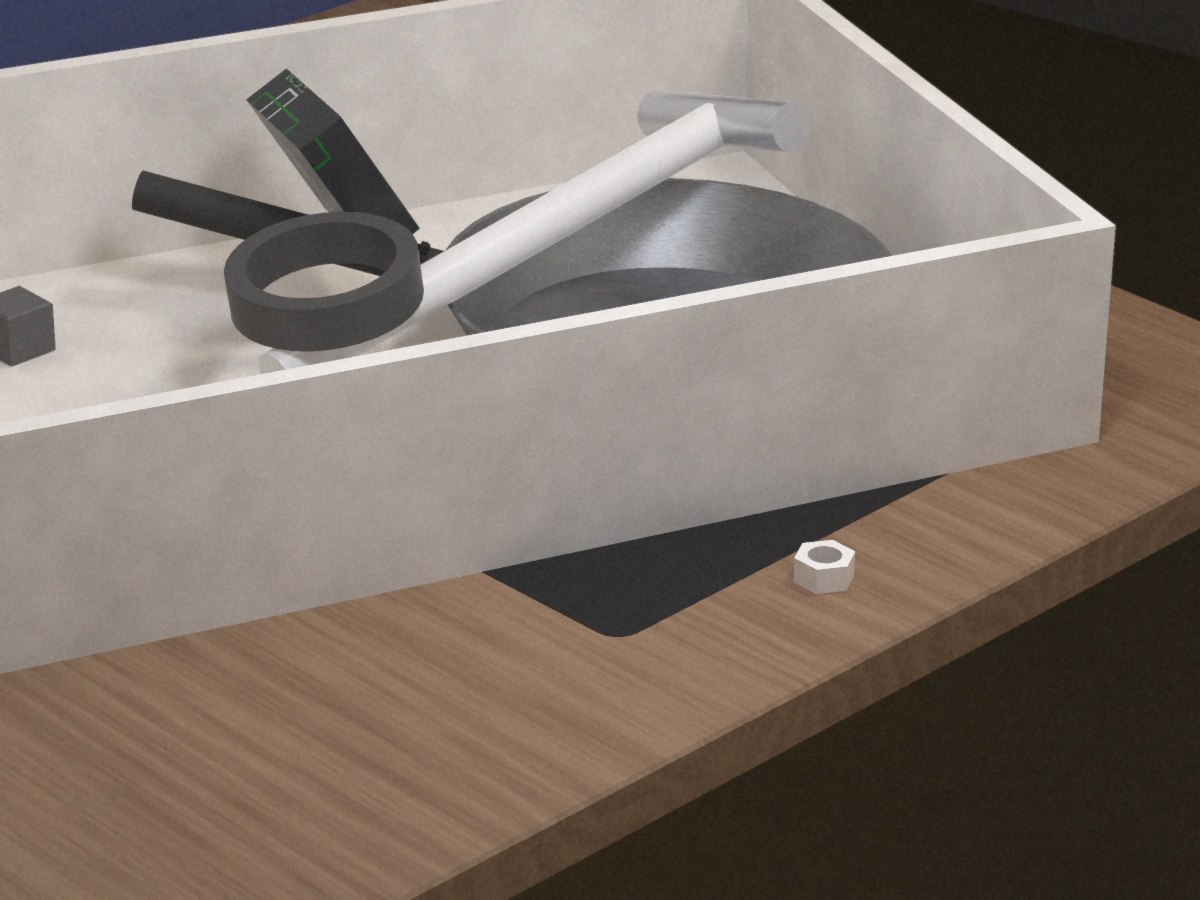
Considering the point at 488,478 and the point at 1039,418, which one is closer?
the point at 488,478

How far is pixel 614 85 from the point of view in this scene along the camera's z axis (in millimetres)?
2218

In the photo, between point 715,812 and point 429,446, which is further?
point 715,812

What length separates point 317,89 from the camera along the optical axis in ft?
7.03

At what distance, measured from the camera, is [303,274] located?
6.966 ft

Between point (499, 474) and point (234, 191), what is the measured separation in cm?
38.9

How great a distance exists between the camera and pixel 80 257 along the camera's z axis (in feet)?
6.98

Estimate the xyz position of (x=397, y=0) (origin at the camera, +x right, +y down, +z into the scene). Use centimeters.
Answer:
(-12.9, -28.6, 248.4)

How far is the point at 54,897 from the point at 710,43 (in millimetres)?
803

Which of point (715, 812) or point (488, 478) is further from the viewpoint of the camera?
point (715, 812)

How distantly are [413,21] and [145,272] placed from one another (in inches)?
7.95

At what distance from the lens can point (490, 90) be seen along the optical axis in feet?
7.17

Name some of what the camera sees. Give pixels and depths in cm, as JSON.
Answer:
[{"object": "box", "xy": [325, 151], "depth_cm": 199.0}, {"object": "nut", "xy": [824, 567], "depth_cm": 182.6}]

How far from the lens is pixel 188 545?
5.818ft

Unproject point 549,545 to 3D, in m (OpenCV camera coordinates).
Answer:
(-0.024, 0.045, 1.856)

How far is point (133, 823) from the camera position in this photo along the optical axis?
1.66 meters

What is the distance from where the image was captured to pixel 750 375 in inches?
73.23

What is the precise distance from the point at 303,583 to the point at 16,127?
39.6 centimetres
